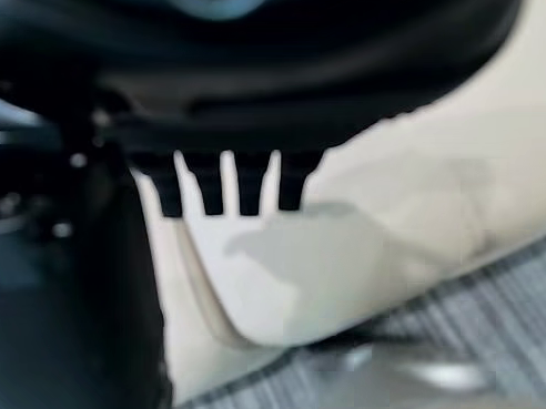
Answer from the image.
The spot at (27, 197) has a depth from the camera of 2 in.
For the spot at (294, 236) versus the spot at (155, 126), closer to the camera is the spot at (155, 126).
The distance separating the spot at (341, 274) and the spot at (27, 197) is roughly 9 in.
Comparing how far the spot at (97, 125) and the spot at (341, 274) are from the camera, the farther is the spot at (341, 274).
The depth of the spot at (124, 273) is 3 in.
